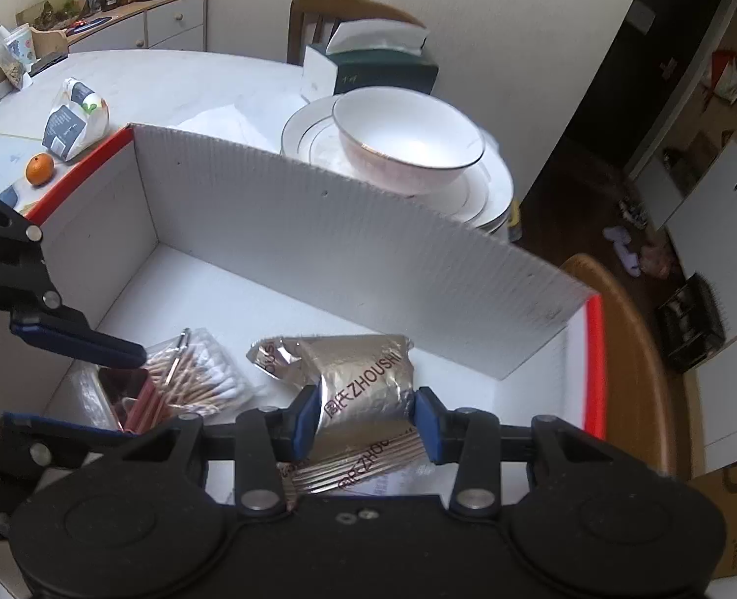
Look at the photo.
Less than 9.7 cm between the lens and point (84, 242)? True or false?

false

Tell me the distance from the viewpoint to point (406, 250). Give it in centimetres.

18.3 cm

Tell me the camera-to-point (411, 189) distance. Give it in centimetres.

24.6 cm

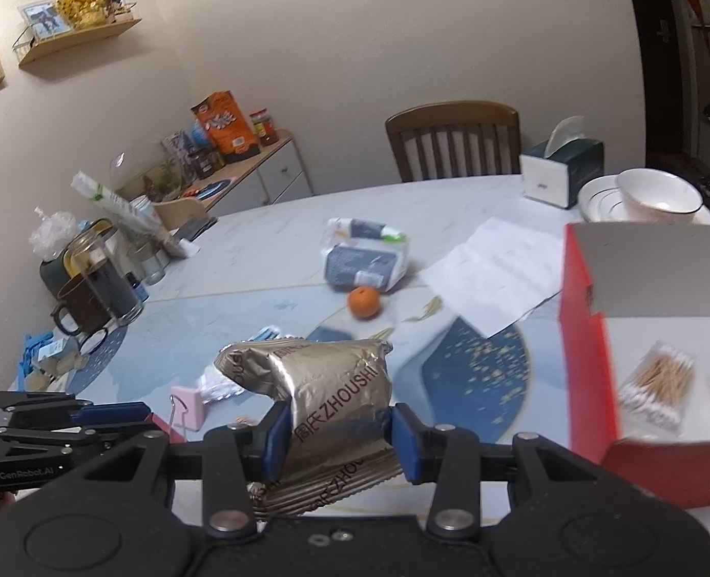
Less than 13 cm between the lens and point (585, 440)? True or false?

false

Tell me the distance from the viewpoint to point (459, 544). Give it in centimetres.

4.7 cm

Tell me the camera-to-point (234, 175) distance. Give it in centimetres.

108.7 cm

